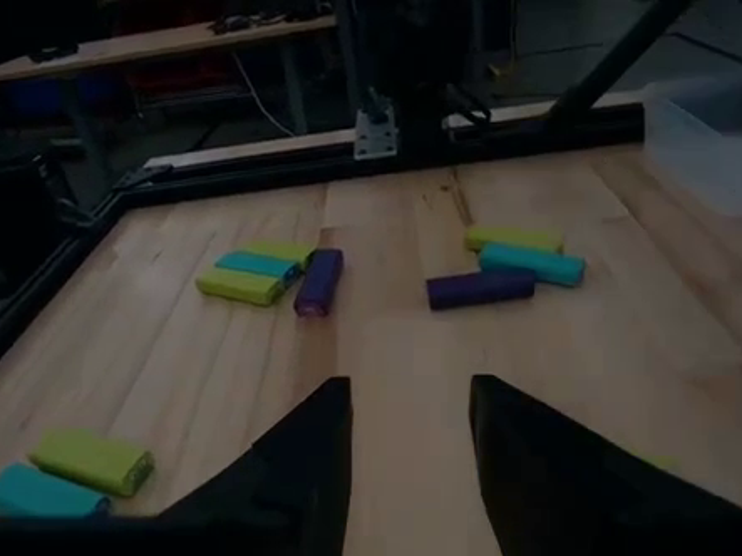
### Because of the green block near <104, 463>, which side of the frame is the risky lane, left or right?
Left.

### If tape were laid horizontally from the left edge of the picture, which would it reach using less tape, the green block near <104, 463> or the purple block near <314, 300>?
The green block.

### Scanning this photo from bottom to top, which of the green block near <104, 463> or the purple block near <314, 300> do you reach last?
The purple block.

